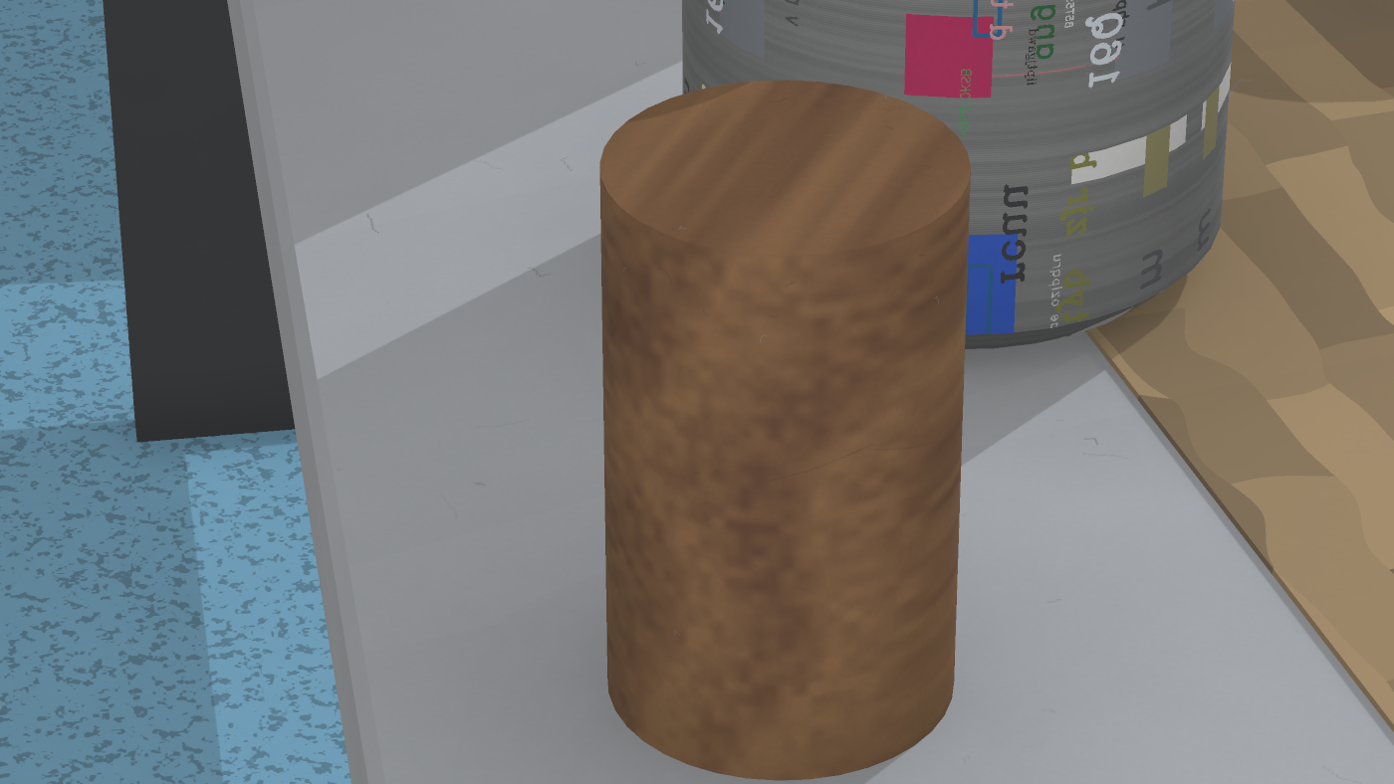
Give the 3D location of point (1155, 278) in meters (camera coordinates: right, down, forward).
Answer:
(0.068, -0.017, 0.680)

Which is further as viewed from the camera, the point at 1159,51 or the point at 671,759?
the point at 1159,51

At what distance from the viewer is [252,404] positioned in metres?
2.029

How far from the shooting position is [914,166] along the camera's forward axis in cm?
56.8

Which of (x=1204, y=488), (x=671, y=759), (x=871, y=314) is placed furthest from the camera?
(x=1204, y=488)

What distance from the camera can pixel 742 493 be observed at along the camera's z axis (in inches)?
22.33

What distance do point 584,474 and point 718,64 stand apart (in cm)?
6.6

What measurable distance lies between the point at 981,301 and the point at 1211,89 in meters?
0.047

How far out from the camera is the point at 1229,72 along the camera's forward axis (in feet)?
2.247

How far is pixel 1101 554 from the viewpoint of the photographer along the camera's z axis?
24.97 inches

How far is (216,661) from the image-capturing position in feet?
6.177

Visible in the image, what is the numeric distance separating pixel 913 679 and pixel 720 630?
0.028 meters

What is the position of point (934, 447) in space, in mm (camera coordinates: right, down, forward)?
(30, 7, 574)

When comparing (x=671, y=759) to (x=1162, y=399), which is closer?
(x=671, y=759)

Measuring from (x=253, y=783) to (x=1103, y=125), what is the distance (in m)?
1.190

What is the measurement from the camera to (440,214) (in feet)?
2.357

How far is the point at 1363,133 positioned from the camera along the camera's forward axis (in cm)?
73.8
